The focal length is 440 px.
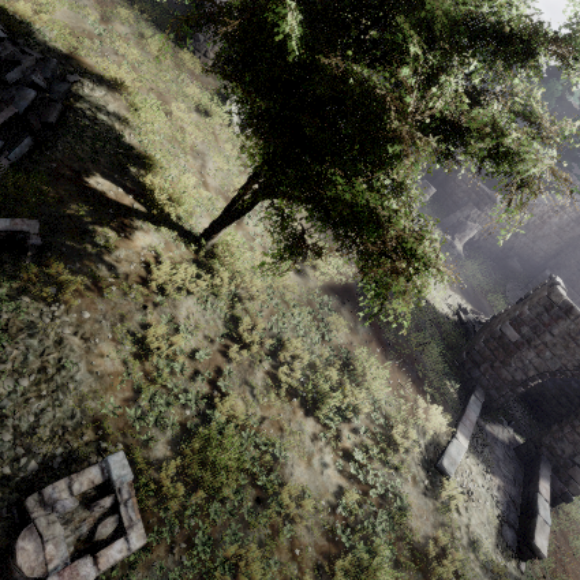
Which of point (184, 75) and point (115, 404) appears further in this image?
point (184, 75)

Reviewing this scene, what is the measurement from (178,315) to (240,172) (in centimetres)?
760

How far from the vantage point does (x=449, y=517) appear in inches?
457

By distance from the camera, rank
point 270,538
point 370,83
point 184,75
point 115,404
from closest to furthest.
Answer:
point 370,83 → point 115,404 → point 270,538 → point 184,75

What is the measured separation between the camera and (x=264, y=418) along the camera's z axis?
10.4 meters

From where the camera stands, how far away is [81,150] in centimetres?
1075

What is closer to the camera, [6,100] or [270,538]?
[270,538]

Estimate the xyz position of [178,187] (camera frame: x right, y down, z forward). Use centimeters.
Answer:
(-322, -299, 1241)

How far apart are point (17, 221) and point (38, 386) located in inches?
121

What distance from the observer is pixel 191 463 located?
8459 millimetres

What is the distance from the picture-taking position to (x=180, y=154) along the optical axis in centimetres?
1359

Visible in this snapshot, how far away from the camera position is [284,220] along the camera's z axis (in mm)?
7626

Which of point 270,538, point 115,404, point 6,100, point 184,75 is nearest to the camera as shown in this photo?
point 115,404

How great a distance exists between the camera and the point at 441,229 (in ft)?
93.4

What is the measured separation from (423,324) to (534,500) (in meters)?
6.55

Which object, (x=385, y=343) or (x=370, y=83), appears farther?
(x=385, y=343)

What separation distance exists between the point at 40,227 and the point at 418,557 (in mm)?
10872

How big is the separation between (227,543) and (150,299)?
4963 mm

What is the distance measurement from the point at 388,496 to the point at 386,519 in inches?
20.0

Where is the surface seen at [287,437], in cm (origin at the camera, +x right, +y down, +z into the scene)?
(-5, 332, 1043)

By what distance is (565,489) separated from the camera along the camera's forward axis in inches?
642

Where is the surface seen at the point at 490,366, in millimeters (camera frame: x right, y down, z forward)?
(7721, 2852, 16983)

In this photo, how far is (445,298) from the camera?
74.1 ft
